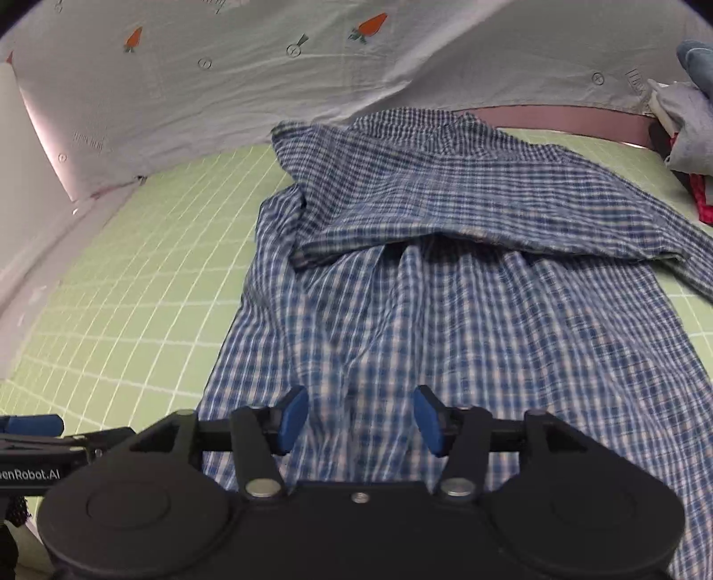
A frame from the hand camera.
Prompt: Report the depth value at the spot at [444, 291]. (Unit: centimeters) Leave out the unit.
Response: 24.5

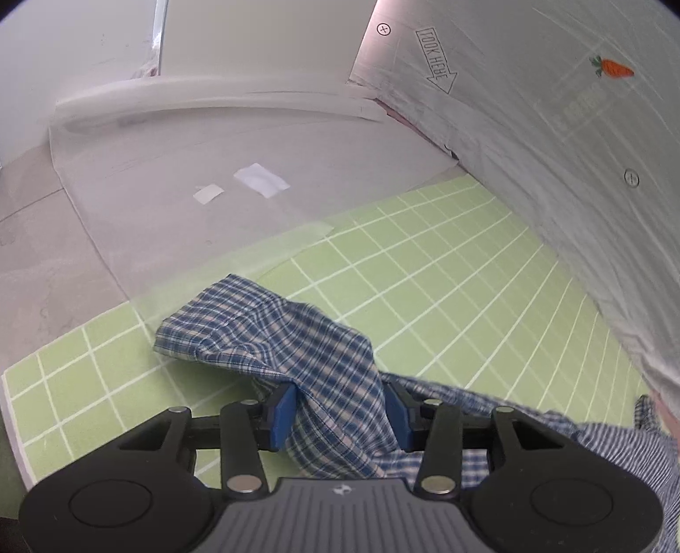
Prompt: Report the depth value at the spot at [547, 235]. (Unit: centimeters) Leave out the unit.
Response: 48.1

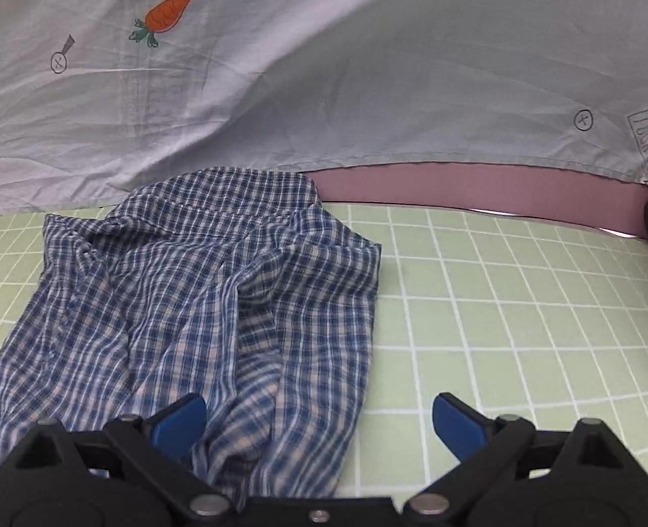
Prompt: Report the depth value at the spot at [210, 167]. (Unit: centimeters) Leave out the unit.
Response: 37.1

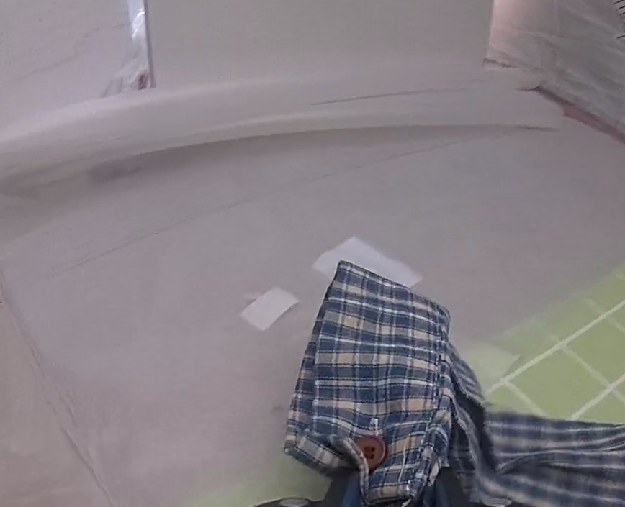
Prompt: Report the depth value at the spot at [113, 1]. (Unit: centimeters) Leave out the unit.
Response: 40.4

